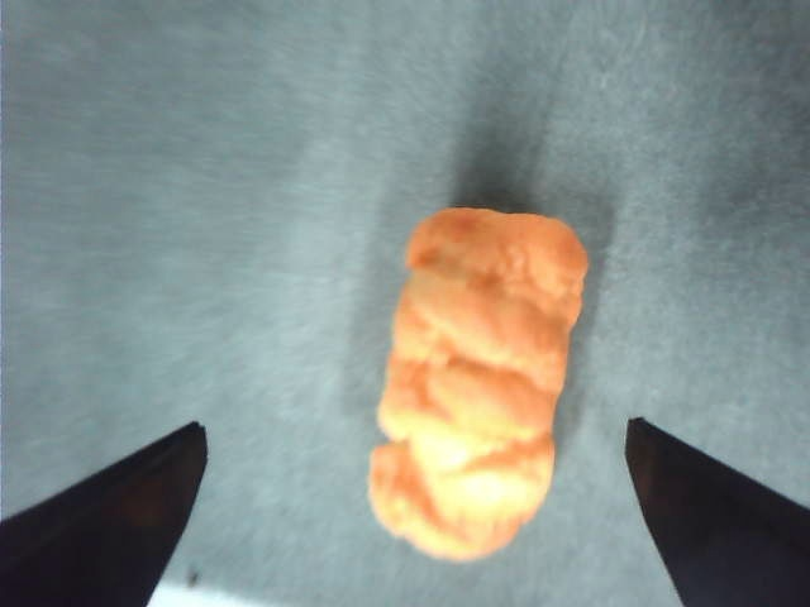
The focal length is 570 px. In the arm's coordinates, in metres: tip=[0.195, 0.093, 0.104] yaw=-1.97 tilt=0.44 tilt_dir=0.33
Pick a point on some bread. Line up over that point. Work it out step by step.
Bread: at (473, 381)
Spot straight below the gripper: (461, 399)
Gap right in the image: about 0.003 m
Gap up in the image: about 0.006 m
Image right, in the arm's axes = (cos(yaw), sin(yaw)) = (cos(-1.97), sin(-1.97)) = (-0.389, -0.921)
Image up, in the arm's axes = (-sin(yaw), cos(yaw)) = (0.921, -0.389)
Move = gap right * image right + gap up * image up = 0.003 * (-0.389, -0.921) + 0.006 * (0.921, -0.389) = (0.004, -0.005) m
New position = tip + move = (0.195, 0.093) + (0.004, -0.005) = (0.199, 0.088) m
Length of the move = sqrt(0.004^2 + (-0.005)^2) = 0.006 m
Already lined up (within 0.02 m)? 0.006 < 0.02, so yes
